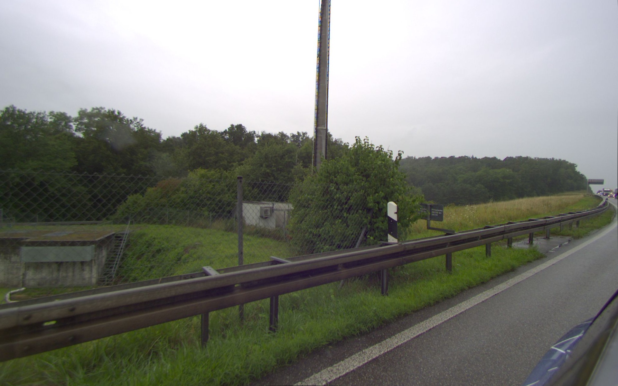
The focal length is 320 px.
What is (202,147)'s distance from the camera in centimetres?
6689

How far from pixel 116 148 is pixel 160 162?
7320 mm

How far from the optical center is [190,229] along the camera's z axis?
29563 millimetres

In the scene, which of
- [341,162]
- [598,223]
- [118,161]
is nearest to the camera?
[341,162]

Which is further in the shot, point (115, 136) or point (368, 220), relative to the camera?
point (115, 136)

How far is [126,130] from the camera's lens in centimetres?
6159

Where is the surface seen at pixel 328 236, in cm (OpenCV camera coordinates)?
(49, 95, 663)

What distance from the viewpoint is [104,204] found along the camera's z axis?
176 ft

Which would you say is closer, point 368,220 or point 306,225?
point 368,220

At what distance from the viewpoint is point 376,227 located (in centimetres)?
559

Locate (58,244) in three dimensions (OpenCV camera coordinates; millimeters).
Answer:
(-17185, 3724, 22249)

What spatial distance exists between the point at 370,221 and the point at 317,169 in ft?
4.94

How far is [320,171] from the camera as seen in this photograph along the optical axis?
21.3ft

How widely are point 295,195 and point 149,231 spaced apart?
2320 cm

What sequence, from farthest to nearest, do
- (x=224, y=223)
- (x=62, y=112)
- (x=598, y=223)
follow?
(x=62, y=112), (x=224, y=223), (x=598, y=223)

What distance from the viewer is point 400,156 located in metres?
5.91

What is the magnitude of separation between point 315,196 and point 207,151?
64.1 meters

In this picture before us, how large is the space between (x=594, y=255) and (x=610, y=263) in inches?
36.5

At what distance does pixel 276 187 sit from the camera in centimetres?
4123

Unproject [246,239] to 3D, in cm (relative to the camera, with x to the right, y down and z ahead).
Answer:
(-497, 407, 2712)

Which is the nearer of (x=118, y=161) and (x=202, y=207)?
(x=202, y=207)

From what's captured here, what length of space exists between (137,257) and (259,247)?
33.4 feet

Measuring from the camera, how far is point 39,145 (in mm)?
45980
